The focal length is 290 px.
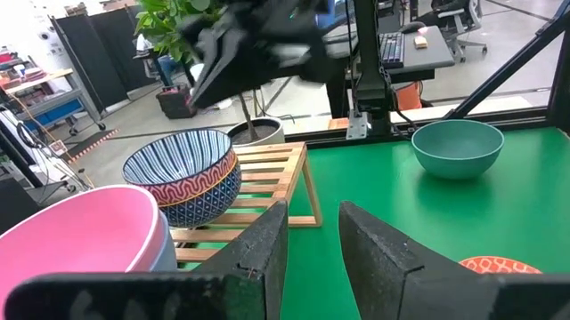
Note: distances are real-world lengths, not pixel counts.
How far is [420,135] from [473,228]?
21.7cm

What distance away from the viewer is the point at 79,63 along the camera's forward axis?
4.309 m

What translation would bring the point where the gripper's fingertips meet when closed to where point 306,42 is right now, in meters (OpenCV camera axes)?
(0.006, -0.118, 0.125)

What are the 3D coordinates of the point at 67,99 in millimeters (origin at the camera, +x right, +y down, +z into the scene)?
(-3009, -874, 3899)

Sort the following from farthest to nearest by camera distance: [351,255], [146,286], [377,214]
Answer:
[377,214] > [351,255] > [146,286]

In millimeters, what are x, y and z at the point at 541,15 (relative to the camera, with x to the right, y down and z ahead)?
(3278, -1903, 3687)

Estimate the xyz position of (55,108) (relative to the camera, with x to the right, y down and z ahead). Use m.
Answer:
(-3.120, -0.729, 3.840)

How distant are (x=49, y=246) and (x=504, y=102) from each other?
947 millimetres

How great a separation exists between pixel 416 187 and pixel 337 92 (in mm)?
640

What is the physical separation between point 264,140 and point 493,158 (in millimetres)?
407

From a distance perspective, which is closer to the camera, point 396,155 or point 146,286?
point 146,286

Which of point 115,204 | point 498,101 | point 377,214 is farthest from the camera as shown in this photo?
point 498,101

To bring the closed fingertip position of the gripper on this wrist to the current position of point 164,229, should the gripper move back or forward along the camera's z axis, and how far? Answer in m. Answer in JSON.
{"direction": "forward", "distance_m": 0.103}

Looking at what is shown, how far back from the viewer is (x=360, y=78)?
2.107ft

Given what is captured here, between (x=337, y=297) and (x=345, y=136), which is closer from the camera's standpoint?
(x=337, y=297)

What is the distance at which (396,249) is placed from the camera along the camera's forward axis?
0.068 meters

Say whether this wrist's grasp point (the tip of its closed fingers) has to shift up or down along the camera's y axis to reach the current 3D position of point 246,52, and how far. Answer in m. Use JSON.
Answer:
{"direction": "up", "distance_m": 0.121}

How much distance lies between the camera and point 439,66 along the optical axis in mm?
964

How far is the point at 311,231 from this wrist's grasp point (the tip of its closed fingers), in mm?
428

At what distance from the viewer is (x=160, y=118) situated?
4343 millimetres

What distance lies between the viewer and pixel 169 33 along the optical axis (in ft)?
1.466

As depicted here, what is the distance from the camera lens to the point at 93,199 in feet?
0.851

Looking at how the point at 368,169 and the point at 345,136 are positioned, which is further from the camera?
the point at 345,136

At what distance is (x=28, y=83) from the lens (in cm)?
355.8

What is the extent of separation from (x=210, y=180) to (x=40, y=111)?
14.657 ft

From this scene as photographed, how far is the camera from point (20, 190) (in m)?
1.961

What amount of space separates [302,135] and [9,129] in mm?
3119
